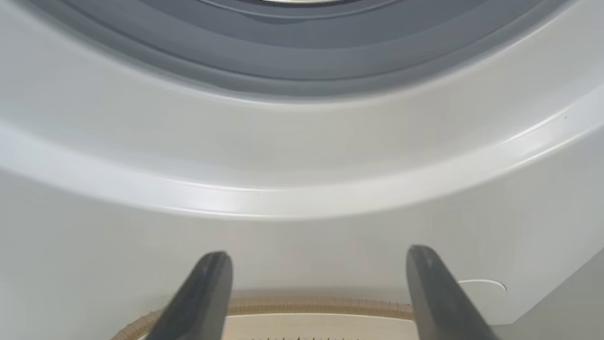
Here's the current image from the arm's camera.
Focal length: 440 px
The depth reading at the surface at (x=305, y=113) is 238 mm.
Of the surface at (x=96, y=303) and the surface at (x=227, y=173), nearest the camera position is the surface at (x=227, y=173).
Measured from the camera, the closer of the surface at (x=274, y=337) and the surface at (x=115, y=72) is the surface at (x=115, y=72).
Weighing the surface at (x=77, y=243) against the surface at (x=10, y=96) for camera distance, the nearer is the surface at (x=10, y=96).
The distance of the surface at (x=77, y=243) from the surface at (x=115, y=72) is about 121 mm.
